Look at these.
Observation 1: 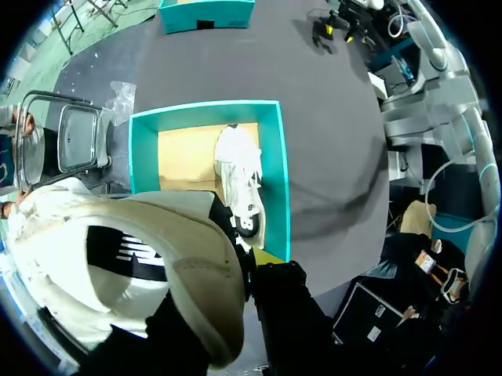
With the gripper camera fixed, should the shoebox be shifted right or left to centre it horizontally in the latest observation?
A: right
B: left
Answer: A
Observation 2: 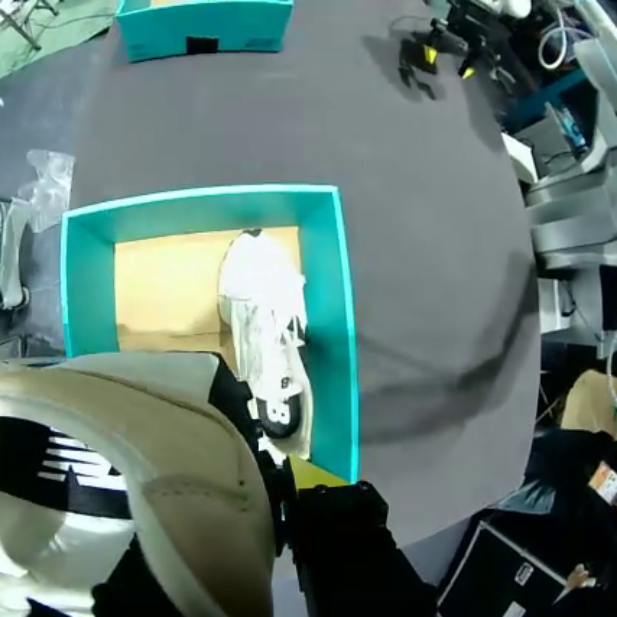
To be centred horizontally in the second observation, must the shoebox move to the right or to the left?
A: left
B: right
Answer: B
